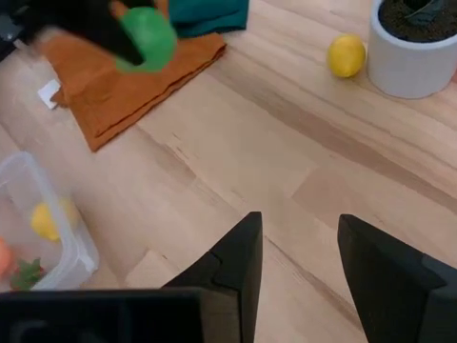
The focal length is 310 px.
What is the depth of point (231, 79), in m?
0.405
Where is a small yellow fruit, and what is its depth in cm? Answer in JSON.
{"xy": [347, 55], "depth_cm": 33.3}
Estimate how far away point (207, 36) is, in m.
0.439
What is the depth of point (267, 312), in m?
0.286
